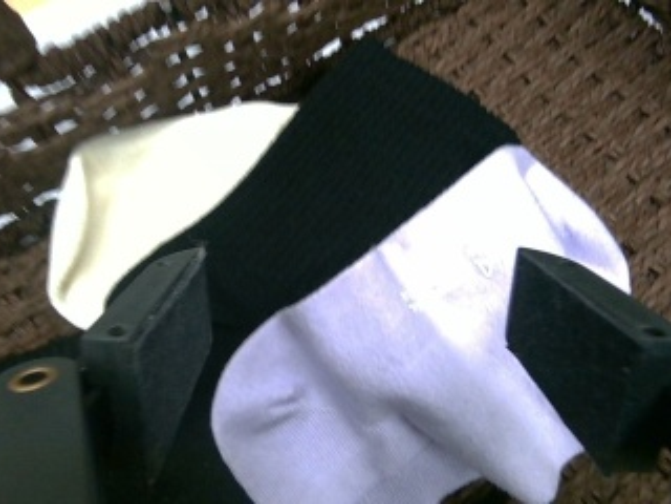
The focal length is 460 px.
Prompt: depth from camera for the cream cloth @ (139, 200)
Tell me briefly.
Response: Measured from the camera, the cream cloth @ (139, 200) is 15.1 cm away.

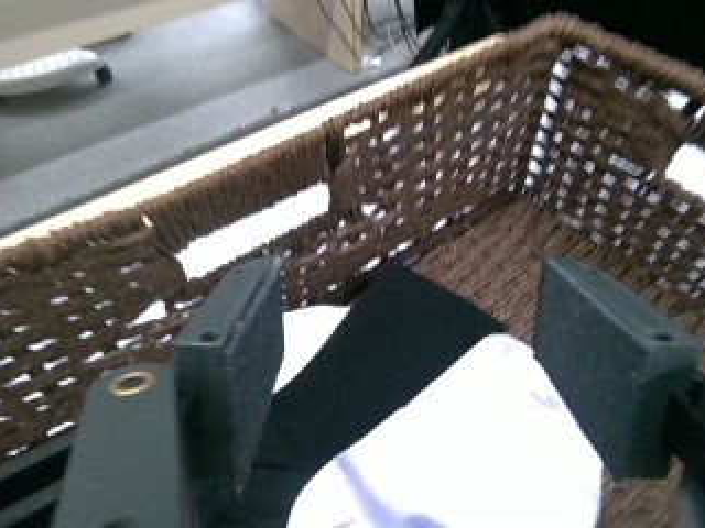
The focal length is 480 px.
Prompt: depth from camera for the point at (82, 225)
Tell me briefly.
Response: Measured from the camera, the point at (82, 225) is 17.5 cm away.

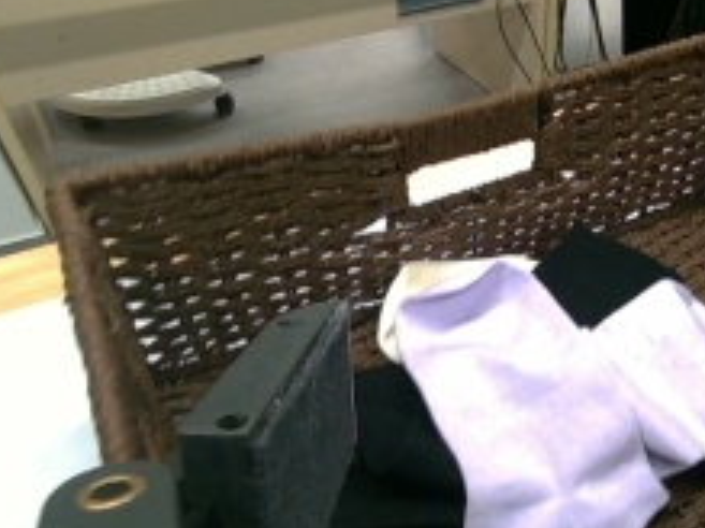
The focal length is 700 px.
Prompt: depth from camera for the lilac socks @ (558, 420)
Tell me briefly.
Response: Measured from the camera, the lilac socks @ (558, 420) is 28.8 cm away.

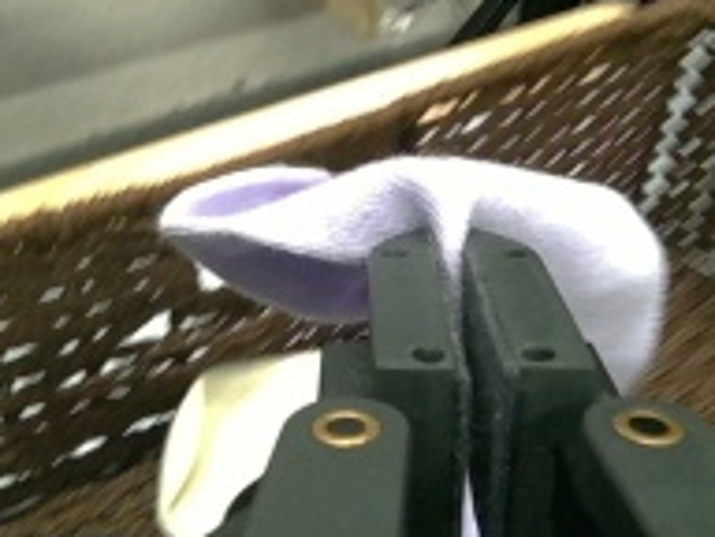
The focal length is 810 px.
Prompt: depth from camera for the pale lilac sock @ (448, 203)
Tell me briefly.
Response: Measured from the camera, the pale lilac sock @ (448, 203) is 11.7 cm away.

